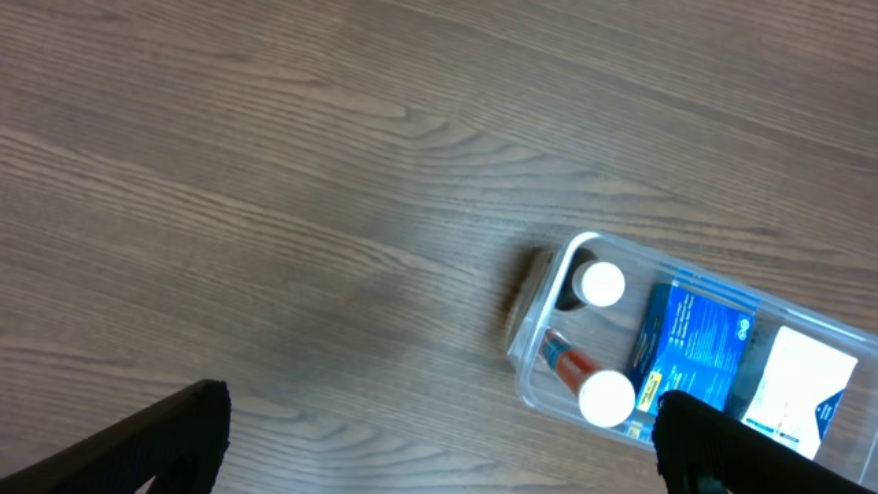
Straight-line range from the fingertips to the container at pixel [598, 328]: 351 millimeters.
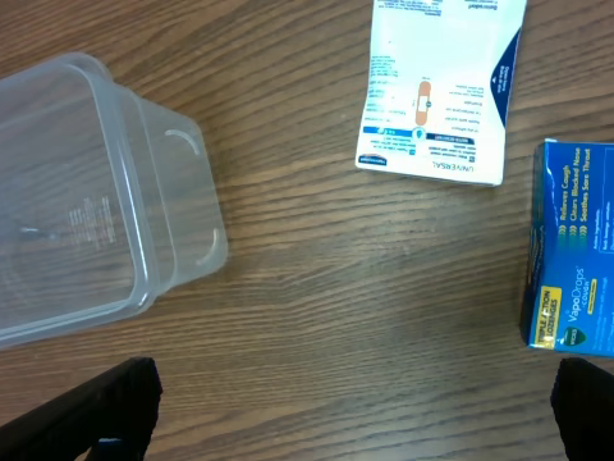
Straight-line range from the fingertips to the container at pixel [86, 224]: 311 millimeters.
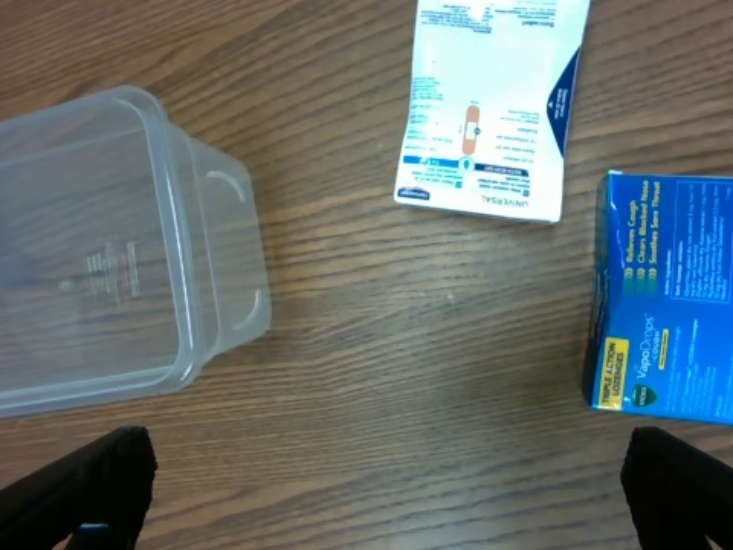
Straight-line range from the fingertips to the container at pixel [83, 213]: 324 millimeters.
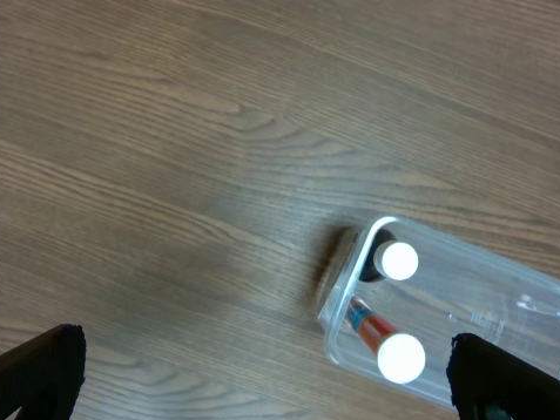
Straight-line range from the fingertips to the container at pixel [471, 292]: 404 millimeters.
